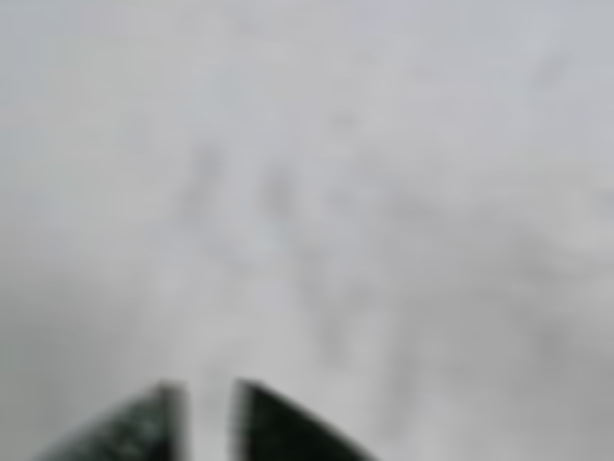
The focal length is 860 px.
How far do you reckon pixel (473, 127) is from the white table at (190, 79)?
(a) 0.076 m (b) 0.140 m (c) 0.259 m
a
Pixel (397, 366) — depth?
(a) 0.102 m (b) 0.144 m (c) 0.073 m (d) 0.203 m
d
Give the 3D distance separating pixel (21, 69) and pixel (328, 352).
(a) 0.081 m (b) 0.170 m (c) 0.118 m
c
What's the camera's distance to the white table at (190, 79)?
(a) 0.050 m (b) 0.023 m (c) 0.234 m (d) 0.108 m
c
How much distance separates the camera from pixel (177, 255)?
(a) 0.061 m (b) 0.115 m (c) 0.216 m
c
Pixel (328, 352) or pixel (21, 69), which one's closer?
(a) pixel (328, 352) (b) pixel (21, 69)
a
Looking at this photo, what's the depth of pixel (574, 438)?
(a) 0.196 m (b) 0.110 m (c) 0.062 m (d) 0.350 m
a
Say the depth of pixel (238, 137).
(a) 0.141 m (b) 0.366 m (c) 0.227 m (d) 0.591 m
c
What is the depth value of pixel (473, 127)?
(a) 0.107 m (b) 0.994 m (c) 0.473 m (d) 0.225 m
d
